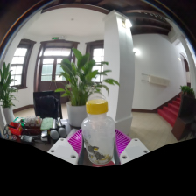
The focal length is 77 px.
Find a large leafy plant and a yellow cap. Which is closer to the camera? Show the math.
Large leafy plant: pixel (83, 77), depth: about 52.1 cm
Yellow cap: pixel (97, 107), depth: about 10.0 cm
Depths: 10.0 < 52.1
Closer to the camera: yellow cap
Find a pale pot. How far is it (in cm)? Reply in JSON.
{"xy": [78, 114], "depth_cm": 48.1}
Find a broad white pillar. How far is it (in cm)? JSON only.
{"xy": [119, 74], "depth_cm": 104.9}
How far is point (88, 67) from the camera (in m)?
0.52
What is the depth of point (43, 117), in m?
0.73
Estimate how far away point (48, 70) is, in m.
2.86
